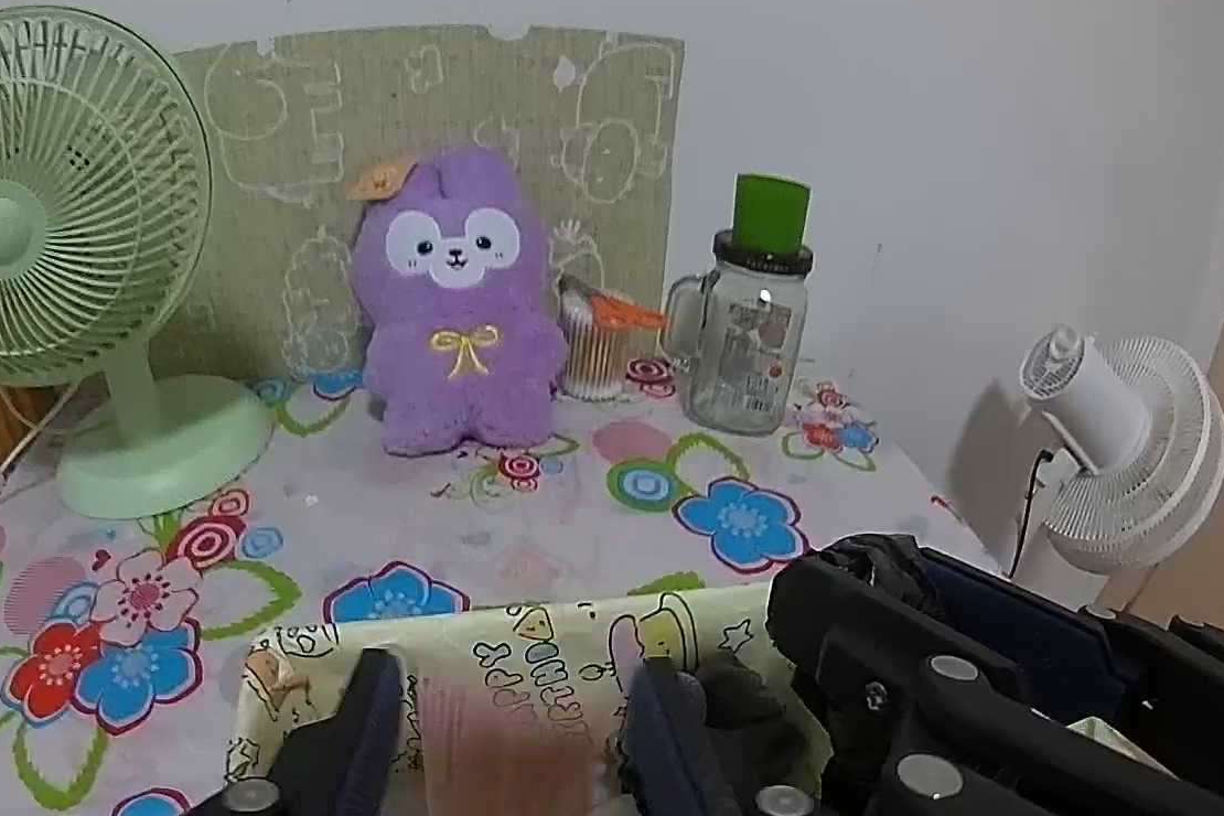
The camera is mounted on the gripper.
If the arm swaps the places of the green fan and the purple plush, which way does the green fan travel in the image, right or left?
right
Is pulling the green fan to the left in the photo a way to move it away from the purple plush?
yes
